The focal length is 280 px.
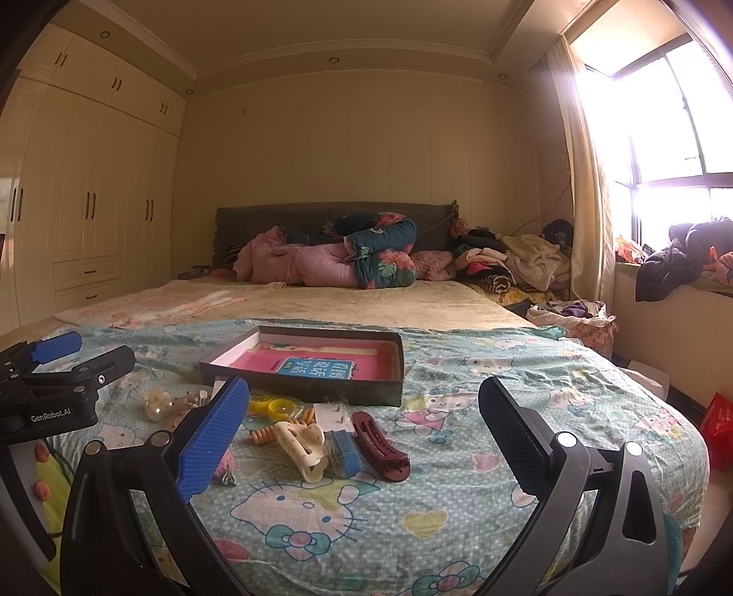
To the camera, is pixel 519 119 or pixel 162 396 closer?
pixel 162 396

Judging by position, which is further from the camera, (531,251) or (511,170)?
(511,170)

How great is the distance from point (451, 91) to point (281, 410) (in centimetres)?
309.4

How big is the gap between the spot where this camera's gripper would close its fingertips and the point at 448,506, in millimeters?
167

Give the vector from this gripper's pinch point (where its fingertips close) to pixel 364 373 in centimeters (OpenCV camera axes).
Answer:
(0.0, 8.4, 32.7)

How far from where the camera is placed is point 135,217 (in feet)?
6.43

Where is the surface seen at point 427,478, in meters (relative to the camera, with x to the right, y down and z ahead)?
(0.061, 0.169, 0.224)

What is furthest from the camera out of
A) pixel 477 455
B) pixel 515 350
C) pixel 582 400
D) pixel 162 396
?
pixel 515 350

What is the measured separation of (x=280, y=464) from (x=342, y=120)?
9.173 feet

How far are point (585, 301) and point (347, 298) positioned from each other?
1.44 m

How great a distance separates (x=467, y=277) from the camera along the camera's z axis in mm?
1868

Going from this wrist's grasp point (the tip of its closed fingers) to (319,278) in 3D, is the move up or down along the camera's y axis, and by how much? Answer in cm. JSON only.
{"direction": "up", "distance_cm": 15.2}

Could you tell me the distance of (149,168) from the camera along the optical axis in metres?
2.01

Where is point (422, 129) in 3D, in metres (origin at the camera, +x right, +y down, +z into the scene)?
(0.554, -1.629, 2.279)

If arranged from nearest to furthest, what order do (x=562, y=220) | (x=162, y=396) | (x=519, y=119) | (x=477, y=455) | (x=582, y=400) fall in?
(x=477, y=455), (x=162, y=396), (x=582, y=400), (x=562, y=220), (x=519, y=119)

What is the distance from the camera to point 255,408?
1.029 ft

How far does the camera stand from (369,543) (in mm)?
156

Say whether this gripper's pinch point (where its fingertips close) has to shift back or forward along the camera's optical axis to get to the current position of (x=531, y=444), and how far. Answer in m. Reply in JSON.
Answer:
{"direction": "back", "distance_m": 0.064}

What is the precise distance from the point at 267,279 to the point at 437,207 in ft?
5.08

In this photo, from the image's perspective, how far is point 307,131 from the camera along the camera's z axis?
232.9 centimetres

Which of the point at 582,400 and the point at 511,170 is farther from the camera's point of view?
the point at 511,170

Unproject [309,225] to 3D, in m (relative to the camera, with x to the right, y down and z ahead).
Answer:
(-0.456, -0.628, 2.279)

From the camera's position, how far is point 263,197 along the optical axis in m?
2.45

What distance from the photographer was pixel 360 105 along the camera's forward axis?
2.26m

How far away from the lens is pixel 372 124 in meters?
2.30

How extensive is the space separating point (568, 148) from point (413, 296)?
1786mm

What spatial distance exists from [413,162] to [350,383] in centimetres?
246.9
